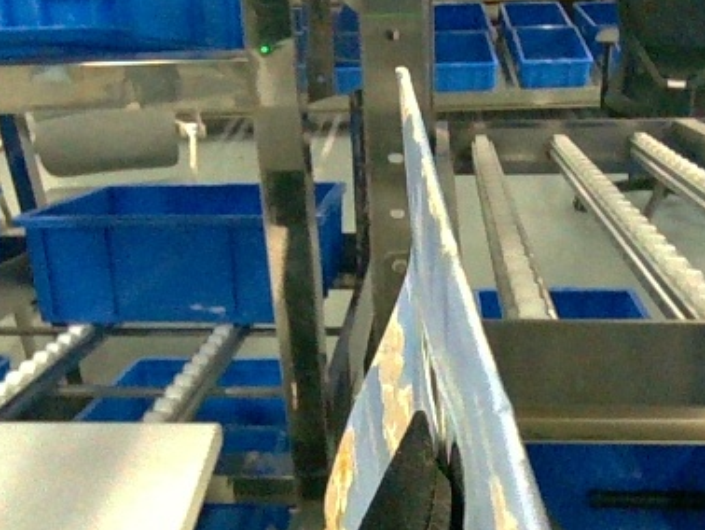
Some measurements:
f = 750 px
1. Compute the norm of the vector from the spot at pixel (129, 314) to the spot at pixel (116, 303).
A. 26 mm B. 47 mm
A
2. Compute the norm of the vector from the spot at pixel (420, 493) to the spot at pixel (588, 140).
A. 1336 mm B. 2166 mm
A
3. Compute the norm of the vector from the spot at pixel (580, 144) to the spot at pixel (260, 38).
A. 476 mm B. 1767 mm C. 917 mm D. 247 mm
C
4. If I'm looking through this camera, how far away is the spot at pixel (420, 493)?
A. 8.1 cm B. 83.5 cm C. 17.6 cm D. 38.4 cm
A
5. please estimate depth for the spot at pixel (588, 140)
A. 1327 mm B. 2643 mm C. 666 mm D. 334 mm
A
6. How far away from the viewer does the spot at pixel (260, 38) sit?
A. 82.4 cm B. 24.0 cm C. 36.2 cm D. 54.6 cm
D
